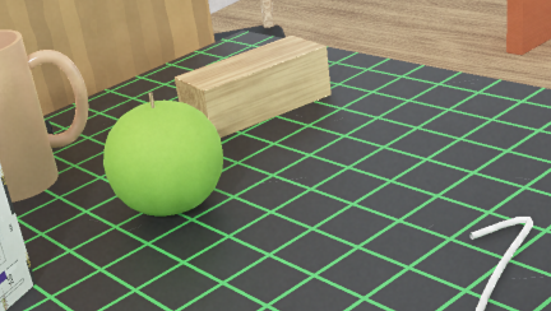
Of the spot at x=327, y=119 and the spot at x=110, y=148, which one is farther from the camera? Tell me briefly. Farther: the spot at x=327, y=119
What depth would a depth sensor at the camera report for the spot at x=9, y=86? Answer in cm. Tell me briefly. Its depth is about 61.2 centimetres.
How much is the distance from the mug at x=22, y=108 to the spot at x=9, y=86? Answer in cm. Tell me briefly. My estimate is 2.0 centimetres.
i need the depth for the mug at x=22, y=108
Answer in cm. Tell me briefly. Its depth is about 62.3 centimetres.
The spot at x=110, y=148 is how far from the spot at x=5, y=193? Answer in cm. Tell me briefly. Approximately 8.5 centimetres.
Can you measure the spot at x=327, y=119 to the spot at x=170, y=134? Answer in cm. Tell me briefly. approx 18.5 centimetres
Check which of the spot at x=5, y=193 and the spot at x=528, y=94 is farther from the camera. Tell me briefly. That's the spot at x=528, y=94.
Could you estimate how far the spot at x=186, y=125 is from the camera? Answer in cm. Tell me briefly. 56.0 centimetres.
